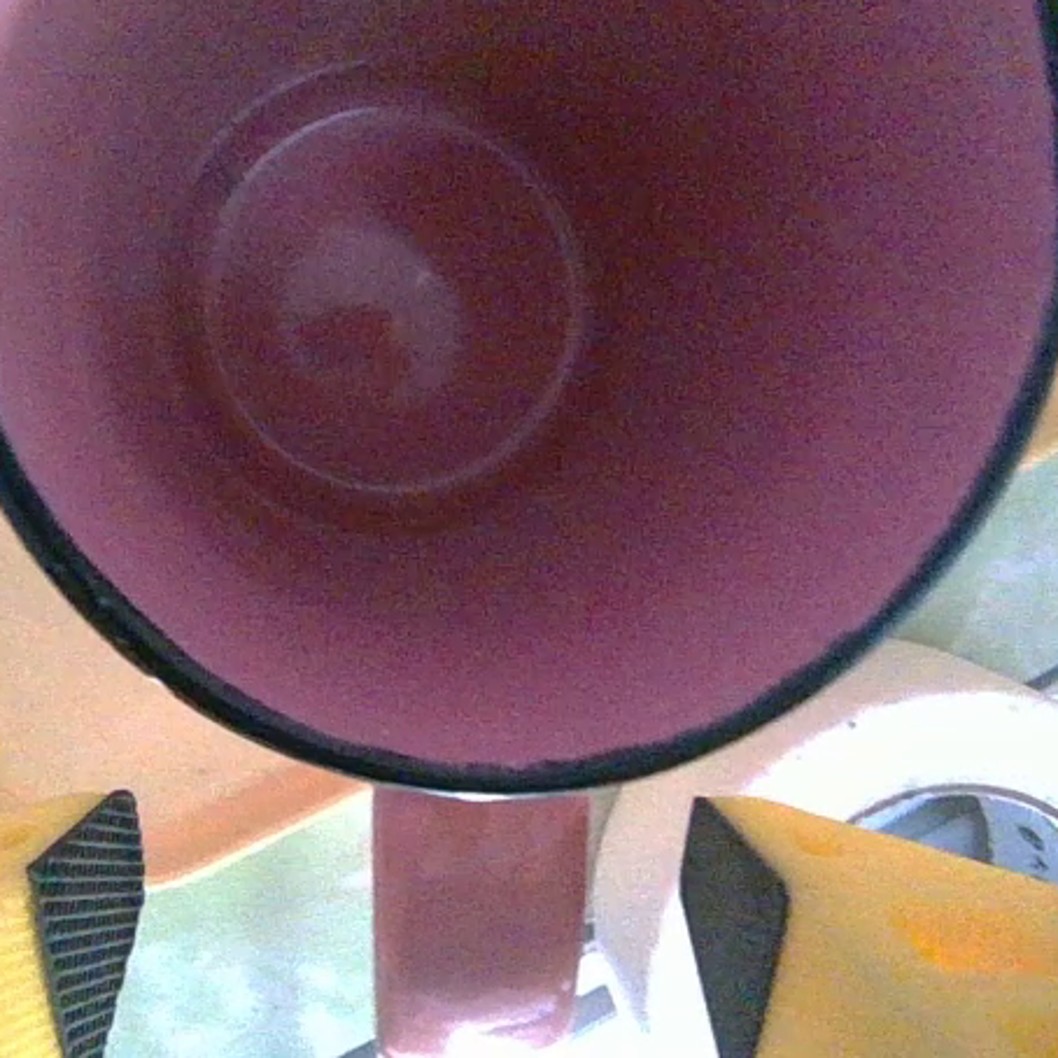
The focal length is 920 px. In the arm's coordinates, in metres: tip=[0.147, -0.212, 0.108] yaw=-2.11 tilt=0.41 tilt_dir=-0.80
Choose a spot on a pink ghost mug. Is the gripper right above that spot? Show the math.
Pink ghost mug: at (488, 353)
Going straight down, the gripper lands at: (409, 784)
Gap right in the picture ≈ 0.023 m
Gap up in the picture ≈ 0.047 m
Picture right, in the arm's axes = (cos(yaw), sin(yaw)) = (cos(-2.11), sin(-2.11)) = (-0.513, -0.858)
Picture up, in the arm's axes = (-sin(yaw), cos(yaw)) = (0.858, -0.513)
Move = gap right × picture right + gap up × picture up = 0.023 × (-0.513, -0.858) + 0.047 × (0.858, -0.513) = (0.029, -0.044) m
Goal = tip + move = (0.147, -0.212) + (0.029, -0.044) = (0.176, -0.256) m
Length of the move = √(0.029² + (-0.044)²) = 0.053 m
Lined up (within 0.02 m)? 0.053 ≥ 0.02, so no
